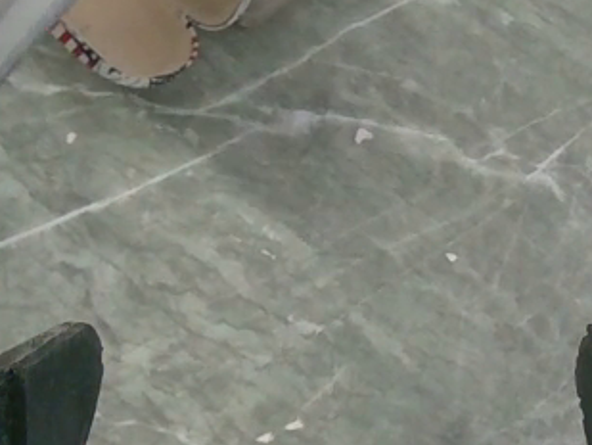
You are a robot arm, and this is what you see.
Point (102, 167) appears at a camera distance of 389 millimeters.
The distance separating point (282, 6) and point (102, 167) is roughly 128 millimeters.
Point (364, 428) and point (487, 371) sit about 71 millimeters from each other.
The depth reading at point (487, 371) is 408 millimeters.
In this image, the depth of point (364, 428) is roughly 384 millimeters.
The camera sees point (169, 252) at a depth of 385 millimeters.
